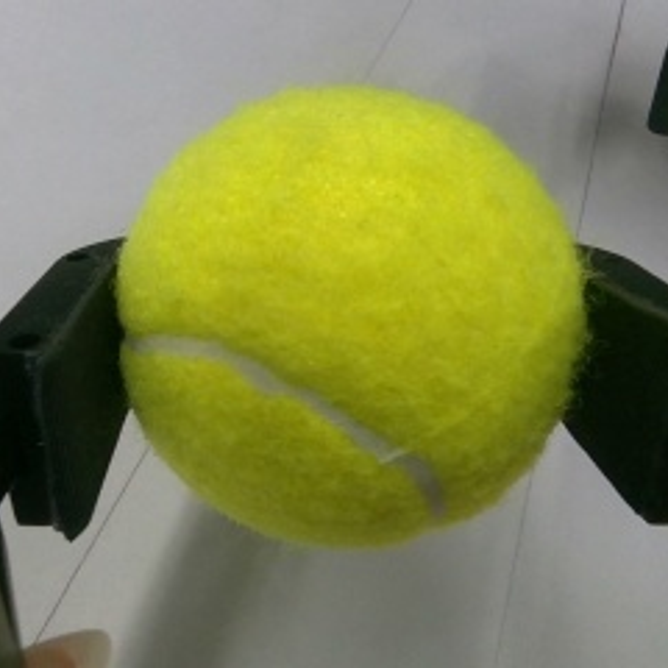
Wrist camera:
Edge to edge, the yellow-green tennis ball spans 5.1 centimeters.
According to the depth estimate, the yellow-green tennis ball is 5.5 centimeters from the camera.
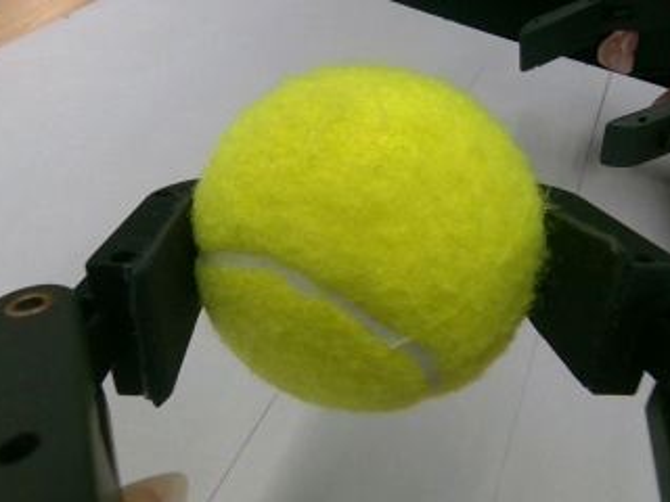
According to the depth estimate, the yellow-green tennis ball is 5.6 centimeters from the camera.
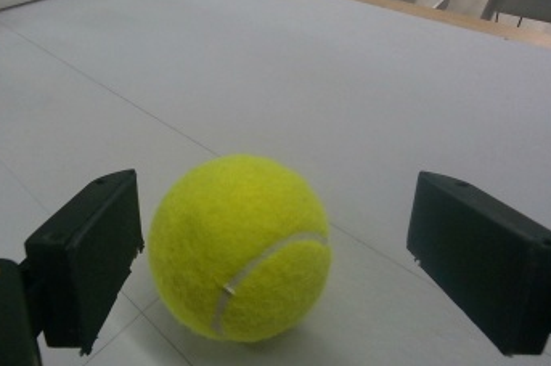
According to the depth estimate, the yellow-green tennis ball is 10.7 centimeters from the camera.
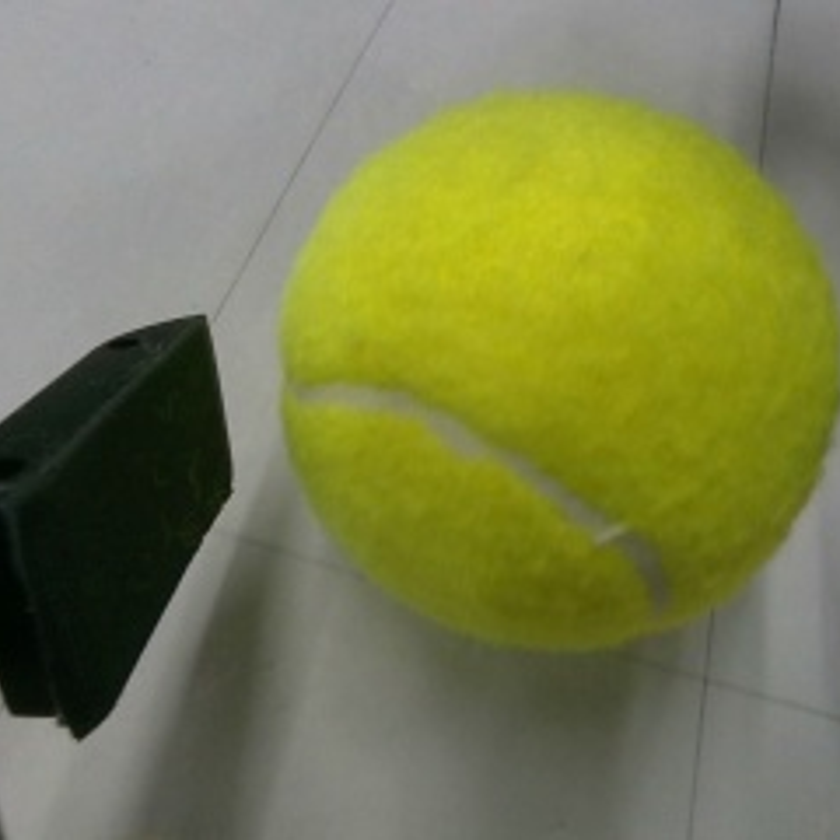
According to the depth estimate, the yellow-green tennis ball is 6.6 centimeters from the camera.
